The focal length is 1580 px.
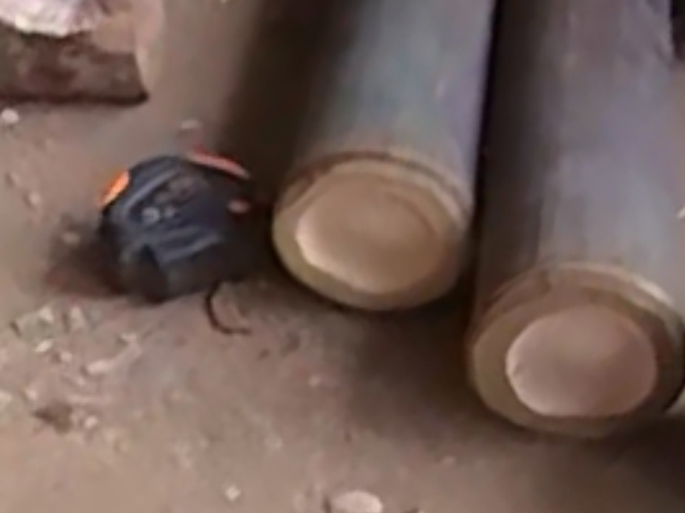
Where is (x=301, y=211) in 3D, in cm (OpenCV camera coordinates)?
(-1.5, -1.7, 60.1)

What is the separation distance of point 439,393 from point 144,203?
14.2 cm

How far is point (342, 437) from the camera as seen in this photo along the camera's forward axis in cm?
58.3

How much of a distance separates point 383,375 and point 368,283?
0.038 m

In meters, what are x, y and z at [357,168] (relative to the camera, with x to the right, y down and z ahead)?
(0.006, -0.033, 0.583)

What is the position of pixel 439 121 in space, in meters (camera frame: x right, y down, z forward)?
(0.037, -0.051, 0.602)

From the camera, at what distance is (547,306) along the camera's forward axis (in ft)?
1.736

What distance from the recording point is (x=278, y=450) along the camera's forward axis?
22.81 inches

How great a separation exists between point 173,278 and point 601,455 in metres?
0.186

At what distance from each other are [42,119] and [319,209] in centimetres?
20.1

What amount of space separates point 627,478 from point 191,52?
34.9cm

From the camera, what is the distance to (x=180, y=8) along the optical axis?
83.4 centimetres

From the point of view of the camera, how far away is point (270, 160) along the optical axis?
762 millimetres

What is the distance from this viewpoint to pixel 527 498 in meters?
0.556

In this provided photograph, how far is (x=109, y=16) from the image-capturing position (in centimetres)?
72.3

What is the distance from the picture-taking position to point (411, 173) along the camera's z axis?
0.585 metres

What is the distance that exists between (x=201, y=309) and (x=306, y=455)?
0.300 feet

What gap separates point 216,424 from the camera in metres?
0.591
